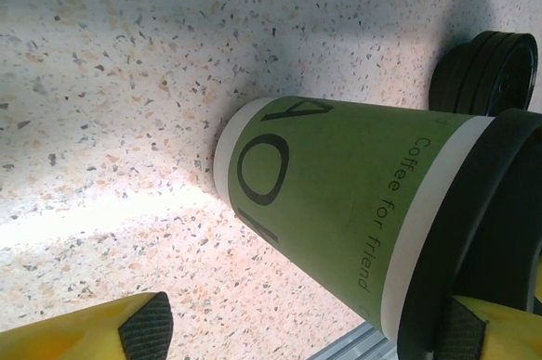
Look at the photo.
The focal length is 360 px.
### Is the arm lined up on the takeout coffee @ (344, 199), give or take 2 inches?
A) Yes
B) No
A) Yes

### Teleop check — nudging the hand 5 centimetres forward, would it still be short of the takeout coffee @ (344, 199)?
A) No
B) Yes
A) No

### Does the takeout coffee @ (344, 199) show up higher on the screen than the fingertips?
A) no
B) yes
B) yes

